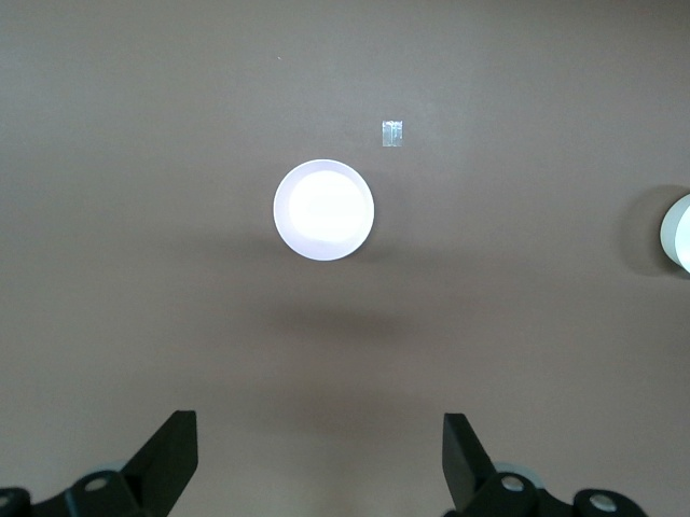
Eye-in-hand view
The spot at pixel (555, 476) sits 620 mm from the camera.
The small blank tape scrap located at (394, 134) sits 520 mm from the camera.
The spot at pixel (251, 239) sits 559 mm from the camera.
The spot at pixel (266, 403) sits 613 mm from the camera.
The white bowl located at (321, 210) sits 541 mm from the camera.
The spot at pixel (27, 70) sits 517 mm from the camera.
